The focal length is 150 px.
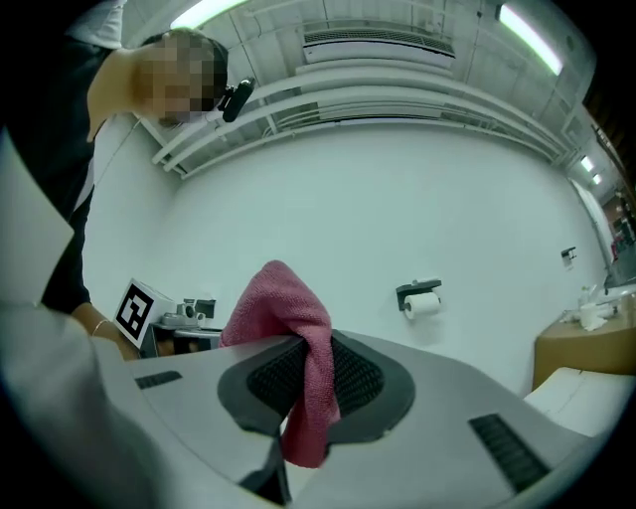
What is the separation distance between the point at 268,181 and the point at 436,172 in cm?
121.5

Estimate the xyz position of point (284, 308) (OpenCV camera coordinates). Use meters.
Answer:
(-0.024, 0.035, 0.096)

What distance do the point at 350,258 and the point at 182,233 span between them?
4.731ft

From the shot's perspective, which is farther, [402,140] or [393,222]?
[402,140]

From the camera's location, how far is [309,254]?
75.0 centimetres

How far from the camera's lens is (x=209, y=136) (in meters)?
1.02

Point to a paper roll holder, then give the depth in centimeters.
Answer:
(420, 297), 48.1 centimeters

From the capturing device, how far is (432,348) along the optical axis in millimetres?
489

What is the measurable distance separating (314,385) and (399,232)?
773 mm

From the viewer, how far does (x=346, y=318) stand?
61.2cm

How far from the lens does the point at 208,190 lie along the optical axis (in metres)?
1.20

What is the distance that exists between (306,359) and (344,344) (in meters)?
0.03

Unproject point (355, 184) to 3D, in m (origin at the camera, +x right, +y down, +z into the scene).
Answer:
(0.217, -0.445, 0.869)

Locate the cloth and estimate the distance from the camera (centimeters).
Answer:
(317,358), 8.6 centimeters

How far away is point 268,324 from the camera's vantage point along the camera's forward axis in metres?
0.10

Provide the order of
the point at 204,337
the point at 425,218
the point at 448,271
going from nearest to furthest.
the point at 204,337
the point at 448,271
the point at 425,218

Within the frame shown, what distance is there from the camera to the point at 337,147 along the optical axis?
1052mm

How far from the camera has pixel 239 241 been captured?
2.868 ft

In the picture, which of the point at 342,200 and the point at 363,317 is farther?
the point at 342,200
